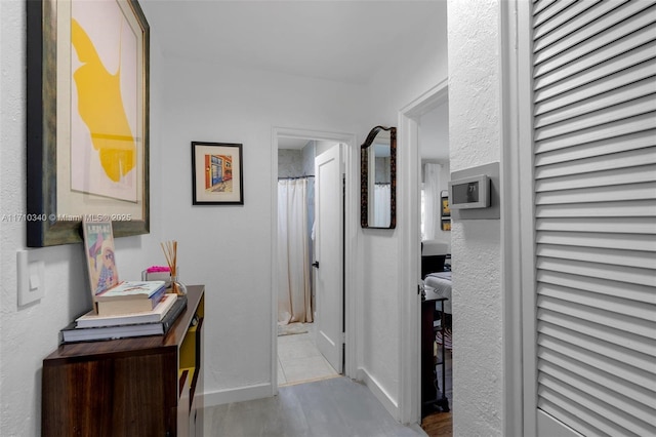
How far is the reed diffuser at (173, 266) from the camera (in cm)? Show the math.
Edge pixels: (169, 240), (179, 295)
Real size ≈ 23.9 cm
Size in pixels = √((179 - 169)² + (295 - 240)²) = 56 px
Focal length ≈ 310 px
Depth = focal length · real size / size in pixels = 310 · 23.9 / 56 = 132.3 cm
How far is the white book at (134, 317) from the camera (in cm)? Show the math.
Edge pixels: (75, 328), (172, 305)
Real size ≈ 27.4 cm
Size in pixels = √((172 - 75)² + (328 - 305)²) = 100 px
Depth = focal length · real size / size in pixels = 310 · 27.4 / 100 = 84.9 cm
